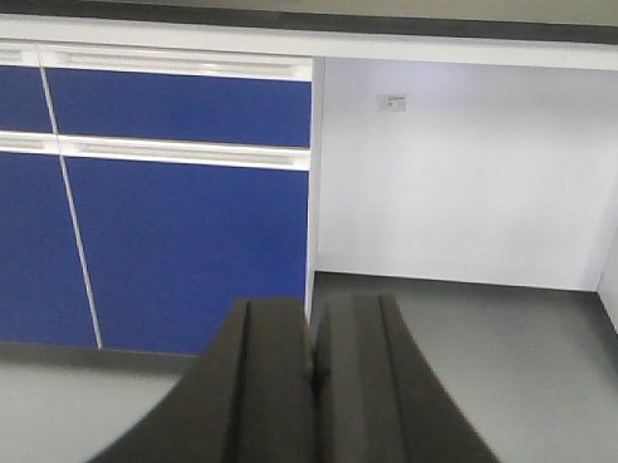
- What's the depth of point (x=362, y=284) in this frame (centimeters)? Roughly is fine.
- Roughly 147 cm.
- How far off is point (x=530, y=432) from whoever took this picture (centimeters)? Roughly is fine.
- Somewhere near 113 cm.
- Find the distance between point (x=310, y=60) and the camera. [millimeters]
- It's about 847 mm away.
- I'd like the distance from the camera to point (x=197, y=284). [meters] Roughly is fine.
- Looks like 1.10 m.
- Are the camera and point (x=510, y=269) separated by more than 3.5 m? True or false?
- false
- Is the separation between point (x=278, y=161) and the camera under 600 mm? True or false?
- false
